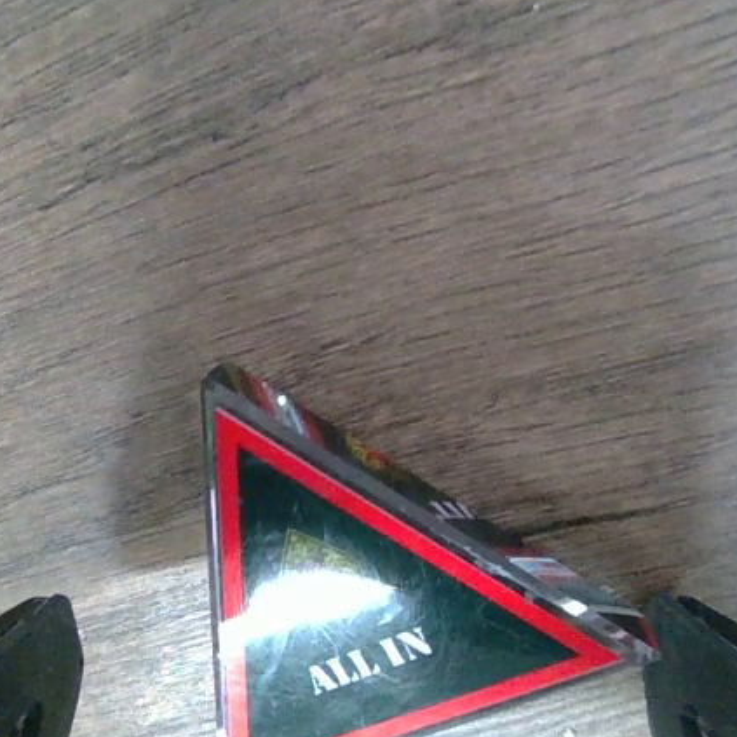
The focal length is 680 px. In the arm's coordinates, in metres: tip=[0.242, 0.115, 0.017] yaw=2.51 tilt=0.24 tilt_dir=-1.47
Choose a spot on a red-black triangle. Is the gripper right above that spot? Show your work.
Red-black triangle: at (361, 635)
Spot straight below the gripper: (359, 641)
Offset right in the image ≈ 0.000 m
Offset up in the image ≈ 0.003 m
Image right, in the arm's axes = (cos(yaw), sin(yaw)) = (cos(2.51), sin(2.51)) = (-0.807, 0.590)
Image up, in the arm's axes = (-sin(yaw), cos(yaw)) = (-0.590, -0.807)
Move = offset right × image right + offset up × image up = 0.000 × (-0.807, 0.590) + 0.003 × (-0.590, -0.807) = (-0.002, -0.002) m
Goal = tip + move = (0.242, 0.115) + (-0.002, -0.002) = (0.240, 0.113) m
Length of the move = √((-0.002)² + (-0.002)²) = 0.003 m
Lined up (within 0.02 m)? 0.003 < 0.02, so yes
